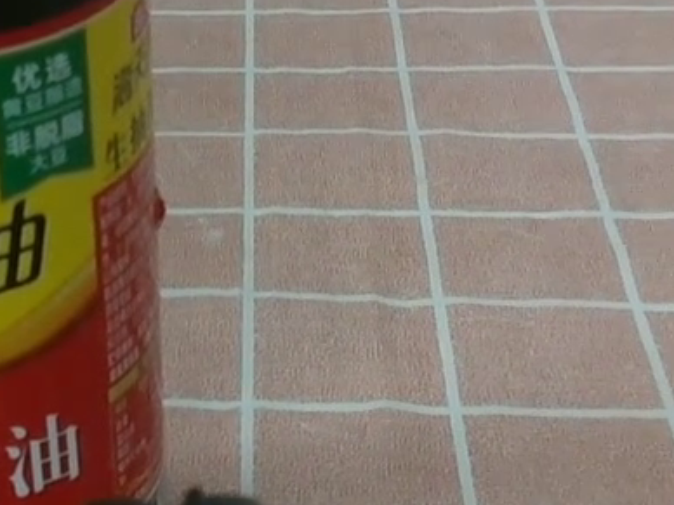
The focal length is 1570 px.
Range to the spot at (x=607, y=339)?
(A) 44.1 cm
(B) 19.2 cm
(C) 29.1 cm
(A) 44.1 cm
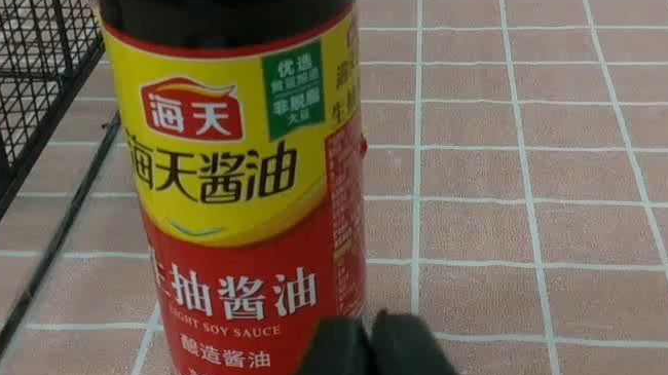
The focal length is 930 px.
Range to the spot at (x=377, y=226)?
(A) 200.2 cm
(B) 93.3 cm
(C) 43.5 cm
(C) 43.5 cm
